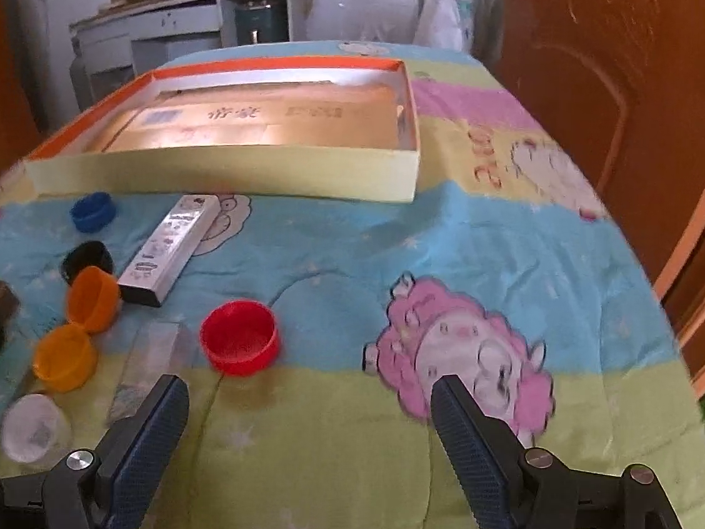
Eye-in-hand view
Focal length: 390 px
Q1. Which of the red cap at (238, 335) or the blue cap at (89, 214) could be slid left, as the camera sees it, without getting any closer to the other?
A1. The blue cap.

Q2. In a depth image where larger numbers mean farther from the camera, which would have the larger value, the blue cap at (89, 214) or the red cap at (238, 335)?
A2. The blue cap.

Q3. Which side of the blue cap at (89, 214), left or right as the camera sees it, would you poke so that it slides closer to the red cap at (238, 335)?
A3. Left.

